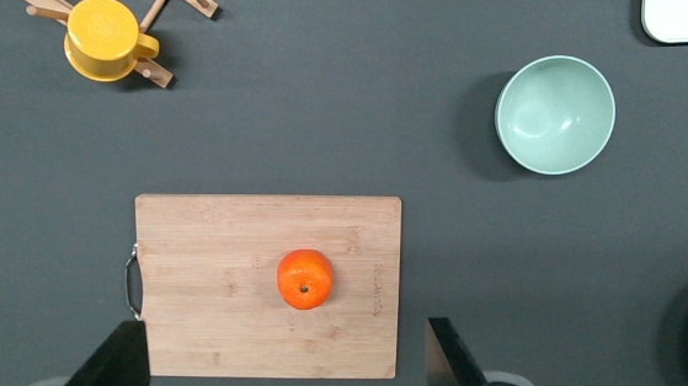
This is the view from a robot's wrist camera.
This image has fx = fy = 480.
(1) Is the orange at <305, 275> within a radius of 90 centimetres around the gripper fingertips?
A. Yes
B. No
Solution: A. Yes
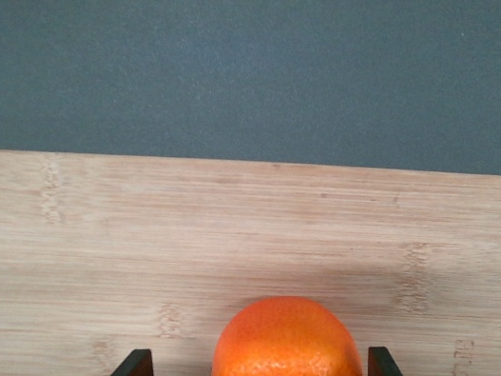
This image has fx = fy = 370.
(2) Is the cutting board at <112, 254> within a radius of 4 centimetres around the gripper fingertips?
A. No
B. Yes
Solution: A. No
